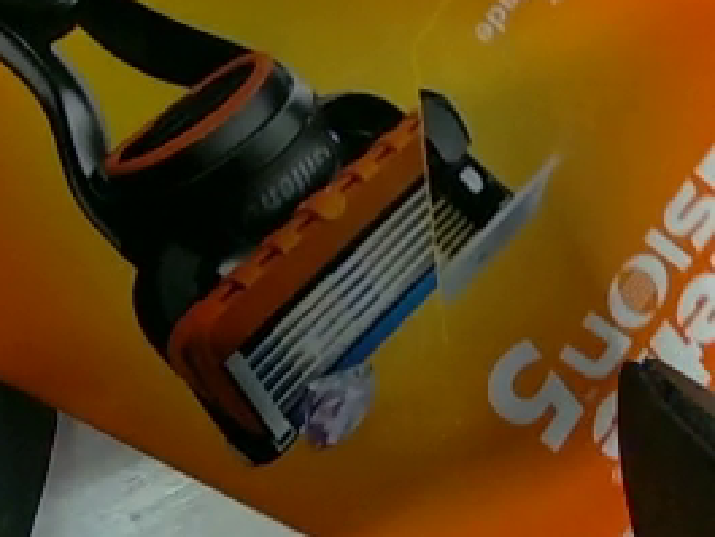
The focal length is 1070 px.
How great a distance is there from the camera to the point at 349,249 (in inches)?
5.22

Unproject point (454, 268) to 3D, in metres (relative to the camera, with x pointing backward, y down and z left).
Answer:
(-0.138, 0.000, -0.013)

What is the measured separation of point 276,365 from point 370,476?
2.1 cm

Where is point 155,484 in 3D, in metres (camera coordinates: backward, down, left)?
(-0.165, 0.033, 0.031)

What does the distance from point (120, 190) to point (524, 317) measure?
5.6 cm

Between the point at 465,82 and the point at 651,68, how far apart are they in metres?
0.027

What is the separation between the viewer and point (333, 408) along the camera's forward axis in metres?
0.138

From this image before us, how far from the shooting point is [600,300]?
0.480ft

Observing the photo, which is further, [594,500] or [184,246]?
[594,500]

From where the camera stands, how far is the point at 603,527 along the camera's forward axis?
0.156 m

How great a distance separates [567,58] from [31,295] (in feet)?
0.236

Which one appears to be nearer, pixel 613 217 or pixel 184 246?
pixel 184 246

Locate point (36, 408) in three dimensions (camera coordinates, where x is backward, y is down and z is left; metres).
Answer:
(-0.138, 0.018, 0.041)

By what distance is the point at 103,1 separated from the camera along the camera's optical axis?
0.114 meters

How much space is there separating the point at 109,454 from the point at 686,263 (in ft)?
0.294

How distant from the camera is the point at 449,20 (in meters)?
0.129

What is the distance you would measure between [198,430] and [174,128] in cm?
3.8

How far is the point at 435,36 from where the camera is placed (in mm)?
129

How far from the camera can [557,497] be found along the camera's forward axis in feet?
0.502

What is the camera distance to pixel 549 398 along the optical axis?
148mm
